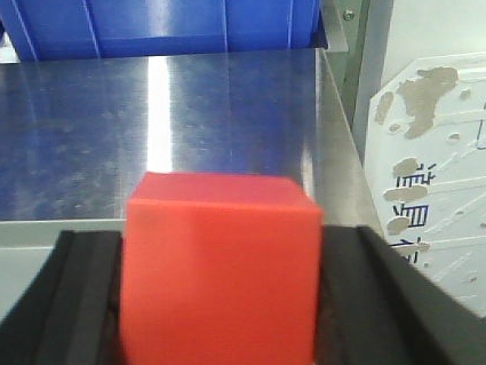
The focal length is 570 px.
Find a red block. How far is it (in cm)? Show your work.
Position in the image: (222, 252)
Endpoints: (122, 279), (317, 290)
Apparent size = √((317 - 122)² + (290 - 279)²) = 195 px
Actual size ≈ 3.4 cm
Depth = focal length · actual size / apparent size = 570 · 3.4 / 195 = 9.9 cm
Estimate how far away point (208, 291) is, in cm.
9.7
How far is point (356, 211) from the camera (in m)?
0.393
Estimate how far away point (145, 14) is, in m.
0.549
